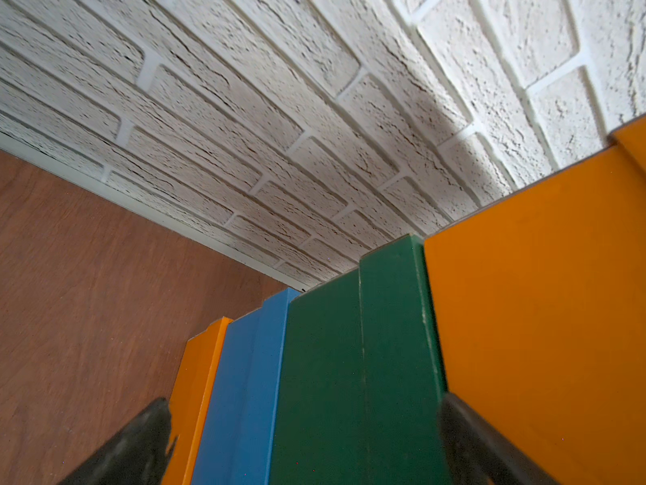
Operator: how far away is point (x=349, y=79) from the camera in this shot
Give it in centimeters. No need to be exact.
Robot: 29 cm
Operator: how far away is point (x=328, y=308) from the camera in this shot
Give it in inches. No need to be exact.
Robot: 7 in
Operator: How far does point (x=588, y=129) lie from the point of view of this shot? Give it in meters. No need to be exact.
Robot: 0.33 m
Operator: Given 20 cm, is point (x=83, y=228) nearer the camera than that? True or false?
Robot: false
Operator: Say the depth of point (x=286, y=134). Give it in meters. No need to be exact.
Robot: 0.34 m
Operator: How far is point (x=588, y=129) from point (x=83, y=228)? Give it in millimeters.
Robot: 619 mm
